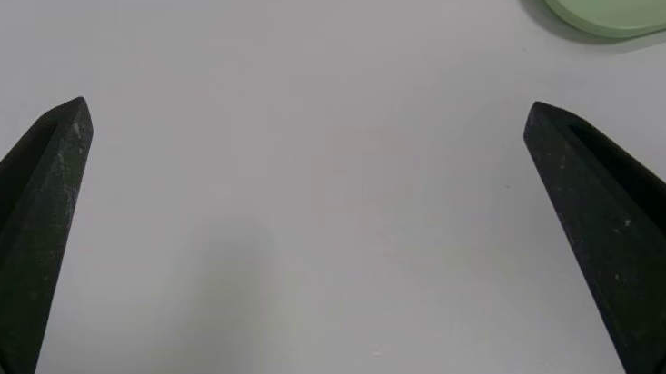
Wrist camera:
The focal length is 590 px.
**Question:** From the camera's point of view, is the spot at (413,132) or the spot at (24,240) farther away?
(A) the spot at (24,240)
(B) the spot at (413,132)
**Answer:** (B)

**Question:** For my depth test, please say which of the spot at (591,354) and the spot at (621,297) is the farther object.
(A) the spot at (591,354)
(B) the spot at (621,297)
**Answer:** (A)

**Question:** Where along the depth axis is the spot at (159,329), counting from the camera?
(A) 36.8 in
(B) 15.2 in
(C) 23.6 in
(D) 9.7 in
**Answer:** (D)

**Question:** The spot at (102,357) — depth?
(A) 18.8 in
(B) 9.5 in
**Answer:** (B)

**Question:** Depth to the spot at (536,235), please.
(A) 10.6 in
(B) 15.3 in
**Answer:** (A)

